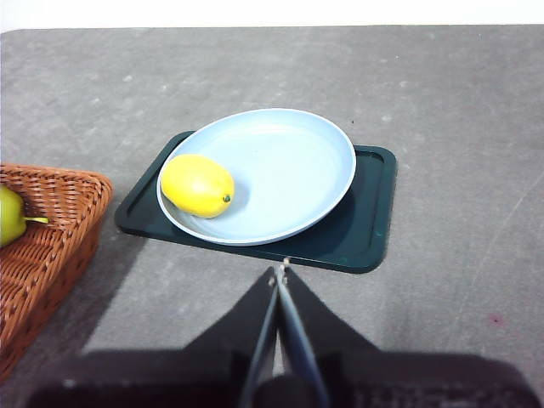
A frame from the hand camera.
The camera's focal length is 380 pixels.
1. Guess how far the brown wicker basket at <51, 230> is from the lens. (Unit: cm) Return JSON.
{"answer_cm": 38.5}
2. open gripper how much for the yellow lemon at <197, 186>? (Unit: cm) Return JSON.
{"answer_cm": 7.0}
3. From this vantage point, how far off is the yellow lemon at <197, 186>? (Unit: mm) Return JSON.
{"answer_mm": 339}
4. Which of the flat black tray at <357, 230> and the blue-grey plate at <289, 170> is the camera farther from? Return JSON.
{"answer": "blue-grey plate"}
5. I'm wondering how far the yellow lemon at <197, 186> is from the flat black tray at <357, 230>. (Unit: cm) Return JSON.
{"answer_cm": 14.8}
